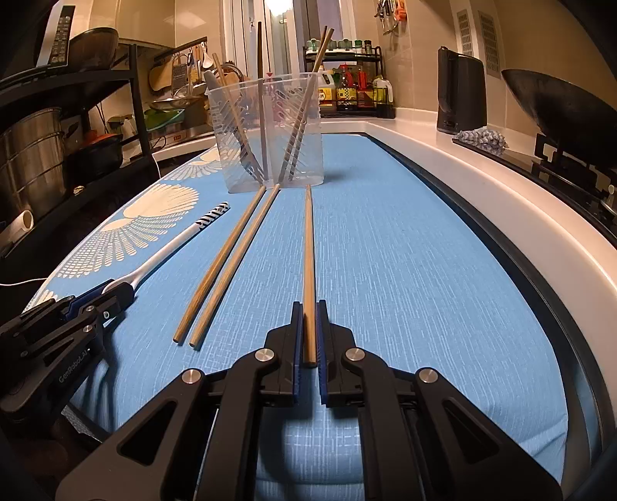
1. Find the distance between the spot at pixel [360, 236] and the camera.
20 cm
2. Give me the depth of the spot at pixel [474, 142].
40 cm
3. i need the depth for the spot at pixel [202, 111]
109 cm
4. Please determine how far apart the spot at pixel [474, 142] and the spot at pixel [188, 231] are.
58 cm
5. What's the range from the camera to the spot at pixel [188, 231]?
22 cm
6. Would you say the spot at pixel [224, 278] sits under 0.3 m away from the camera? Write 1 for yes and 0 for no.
1
